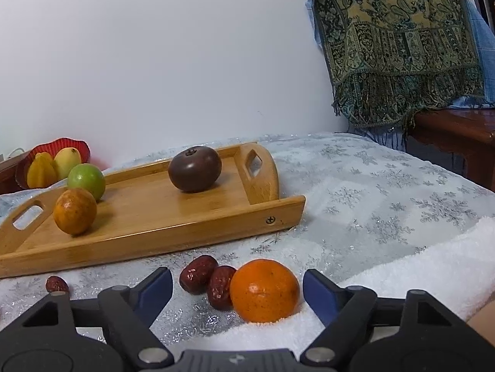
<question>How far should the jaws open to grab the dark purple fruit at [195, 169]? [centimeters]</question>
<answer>The true width of the dark purple fruit at [195, 169] is 6.5 centimeters.</answer>
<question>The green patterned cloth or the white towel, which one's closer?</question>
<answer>Depth-wise, of the white towel and the green patterned cloth, the nearer is the white towel.</answer>
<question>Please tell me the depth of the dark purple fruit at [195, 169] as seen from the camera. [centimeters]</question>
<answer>The distance from the camera to the dark purple fruit at [195, 169] is 32.9 centimeters.</answer>
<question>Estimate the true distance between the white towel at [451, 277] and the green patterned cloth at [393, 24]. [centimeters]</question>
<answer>The distance separating the white towel at [451, 277] and the green patterned cloth at [393, 24] is roughly 81.2 centimeters.</answer>
